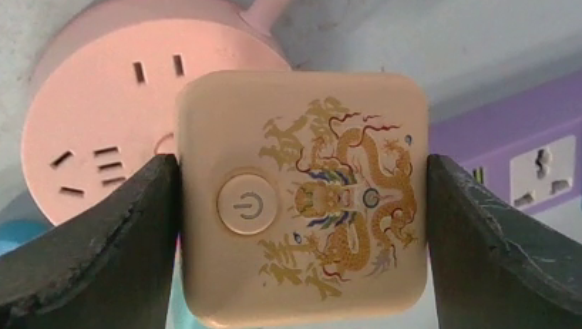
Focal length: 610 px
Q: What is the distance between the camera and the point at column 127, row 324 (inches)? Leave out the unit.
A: 4.1
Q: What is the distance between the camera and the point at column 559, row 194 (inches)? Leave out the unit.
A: 11.3
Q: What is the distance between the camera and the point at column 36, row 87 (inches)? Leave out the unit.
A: 7.8
